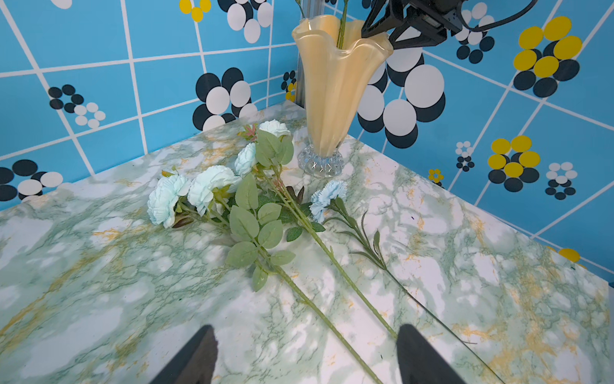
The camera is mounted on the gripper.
The depth of pixel (x=539, y=220) is 496 millimeters.
The distance of pixel (x=547, y=264) from pixel (x=213, y=16) is about 682 millimeters.
The depth of pixel (x=38, y=180) is 380 millimeters.
